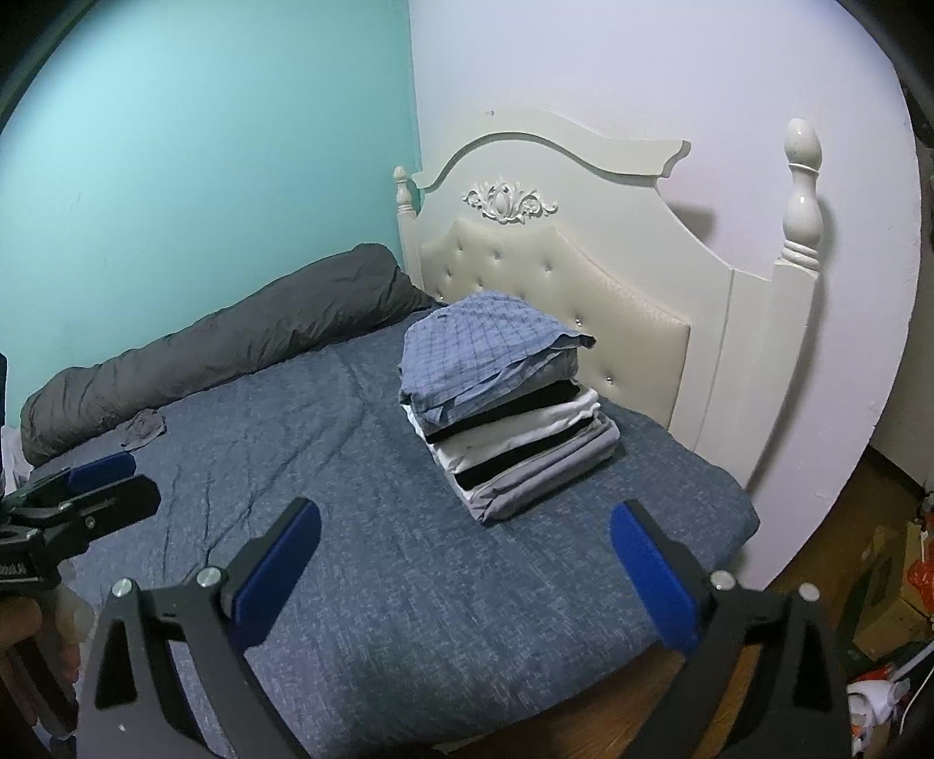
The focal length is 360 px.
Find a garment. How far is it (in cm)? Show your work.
Location: (471, 351)
Edge pixels: (401, 381), (558, 321)
Size in the image = √((558 − 401)² + (381 − 321)²) = 168 px
Physical size ≈ 21.2 cm
Distance = focal length × physical size ÷ size in the image = 360 × 21.2 ÷ 168 = 45.4 cm
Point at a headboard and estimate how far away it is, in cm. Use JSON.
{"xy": [540, 209], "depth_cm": 68.8}
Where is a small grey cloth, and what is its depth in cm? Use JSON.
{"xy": [497, 499], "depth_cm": 48.5}
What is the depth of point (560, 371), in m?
0.44
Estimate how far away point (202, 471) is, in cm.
65.5
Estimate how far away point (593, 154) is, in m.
0.49
